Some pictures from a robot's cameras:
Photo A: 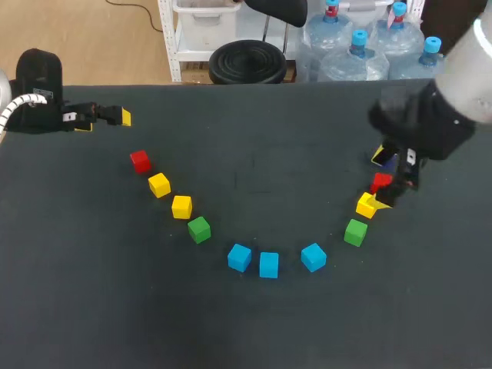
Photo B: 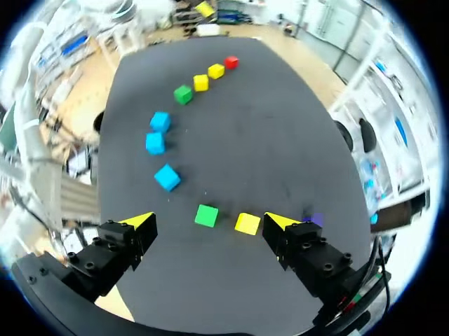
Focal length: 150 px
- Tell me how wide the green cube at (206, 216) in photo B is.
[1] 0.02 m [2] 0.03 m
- 2
